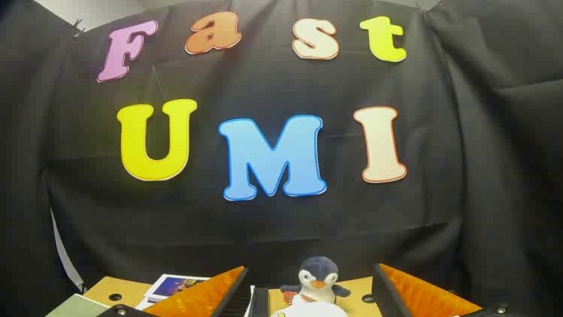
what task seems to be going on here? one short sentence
the gripper seems to be lined up to grab the penguin toy.
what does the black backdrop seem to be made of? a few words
some kind of fabric
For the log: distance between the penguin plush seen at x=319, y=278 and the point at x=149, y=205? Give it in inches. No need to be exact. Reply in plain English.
distance from the penguin plush seen at x=319, y=278 to the point at x=149, y=205 is roughly 27 inches
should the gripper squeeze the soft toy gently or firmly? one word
gently
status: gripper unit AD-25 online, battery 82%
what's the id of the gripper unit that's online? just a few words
AD-25
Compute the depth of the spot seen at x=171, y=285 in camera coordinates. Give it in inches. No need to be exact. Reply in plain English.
Measured from the camera, the spot seen at x=171, y=285 is 23 inches away.
